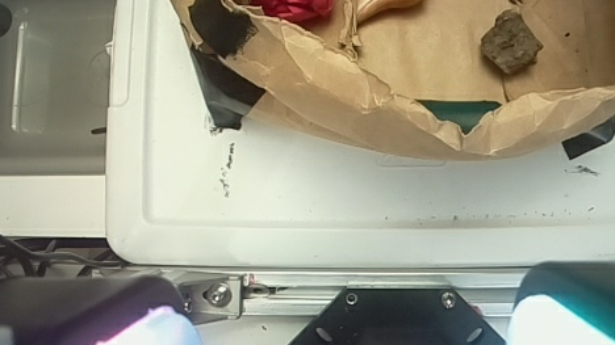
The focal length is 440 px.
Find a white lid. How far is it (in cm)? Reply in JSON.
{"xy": [398, 211], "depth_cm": 29.0}
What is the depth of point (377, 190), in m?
0.292
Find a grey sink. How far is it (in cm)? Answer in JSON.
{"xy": [17, 79], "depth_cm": 36.3}
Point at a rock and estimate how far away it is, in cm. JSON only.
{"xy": [510, 42], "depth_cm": 26.8}
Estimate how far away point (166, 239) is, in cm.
29.5
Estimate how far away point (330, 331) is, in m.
0.269
